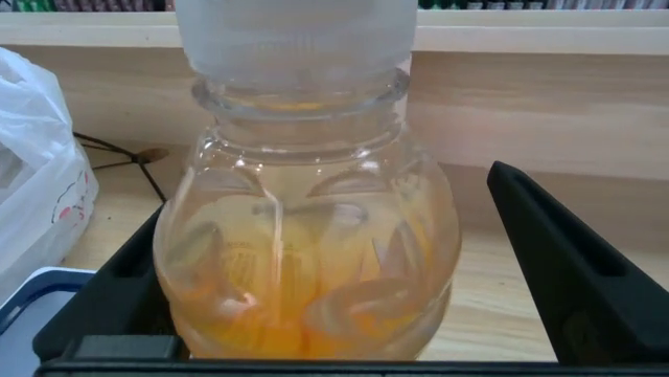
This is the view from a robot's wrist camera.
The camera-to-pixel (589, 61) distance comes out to 32.5 cm.
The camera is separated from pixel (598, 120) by 35.4 cm.
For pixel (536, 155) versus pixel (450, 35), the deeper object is pixel (536, 155).
